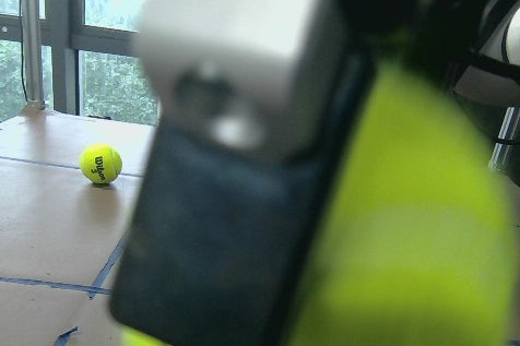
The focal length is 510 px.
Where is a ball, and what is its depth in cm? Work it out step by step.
Position in the image: (98, 160)
Edges: (85, 148), (115, 178)
Size in the image = √((115 − 85)² + (178 − 148)²) = 42 px
True size ≈ 6.7 cm
Depth = focal length × true size ÷ size in the image = 510 × 6.7 ÷ 42 = 81.4 cm
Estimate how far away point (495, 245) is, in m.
0.124
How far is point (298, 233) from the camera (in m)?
0.083
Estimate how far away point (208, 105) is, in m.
0.075
